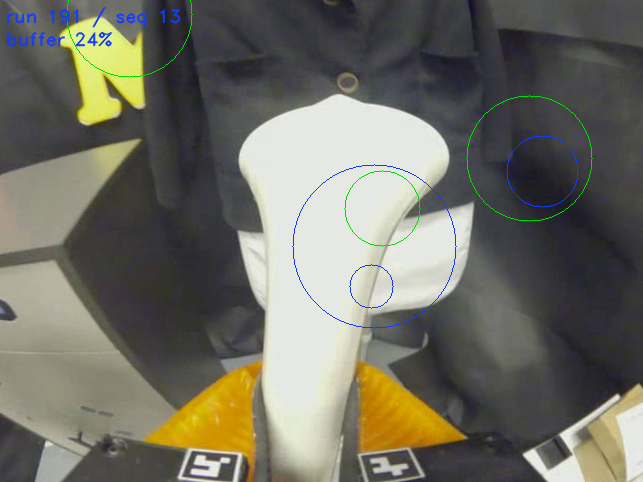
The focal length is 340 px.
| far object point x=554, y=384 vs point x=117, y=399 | point x=554, y=384 |
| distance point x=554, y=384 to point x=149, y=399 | 35.4 inches |
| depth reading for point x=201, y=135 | 16.4 inches |
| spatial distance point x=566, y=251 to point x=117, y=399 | 34.0 inches |
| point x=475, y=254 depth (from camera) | 33.9 inches |
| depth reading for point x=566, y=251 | 22.7 inches |
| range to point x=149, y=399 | 14.8 inches |
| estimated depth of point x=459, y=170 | 16.2 inches |
